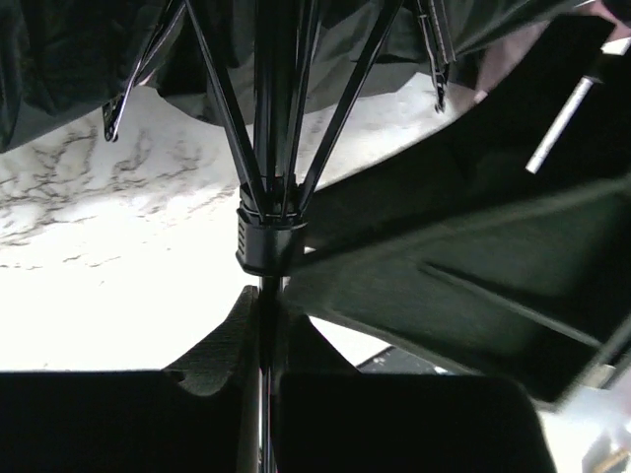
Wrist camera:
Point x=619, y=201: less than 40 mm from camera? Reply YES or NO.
NO
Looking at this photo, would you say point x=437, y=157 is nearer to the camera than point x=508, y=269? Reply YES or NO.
NO
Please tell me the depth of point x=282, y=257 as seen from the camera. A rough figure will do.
115 mm
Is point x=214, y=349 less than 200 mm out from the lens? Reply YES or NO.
YES
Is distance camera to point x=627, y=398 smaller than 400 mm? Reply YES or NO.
NO
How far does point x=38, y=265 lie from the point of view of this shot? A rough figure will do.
212 mm
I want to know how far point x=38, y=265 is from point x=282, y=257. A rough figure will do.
166 mm
